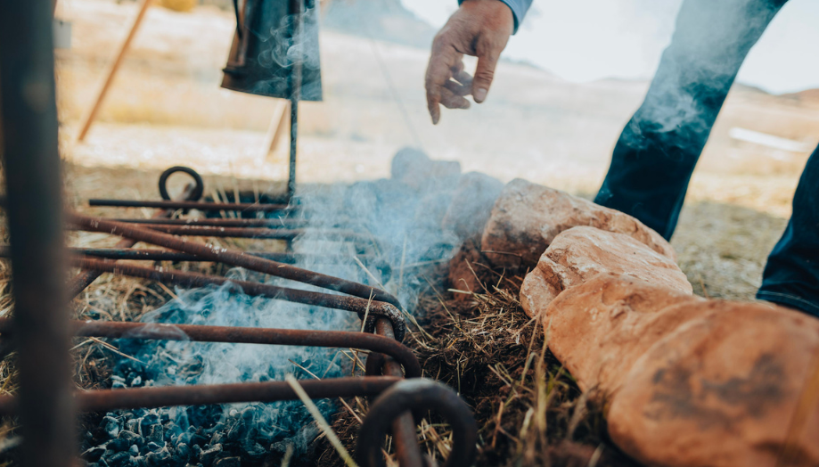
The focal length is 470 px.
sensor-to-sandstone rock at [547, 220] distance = 0.644m
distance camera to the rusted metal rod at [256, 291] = 0.552m
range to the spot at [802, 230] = 0.731m
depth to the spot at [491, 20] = 0.632m
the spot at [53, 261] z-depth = 0.252m
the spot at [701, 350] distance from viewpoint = 0.351m
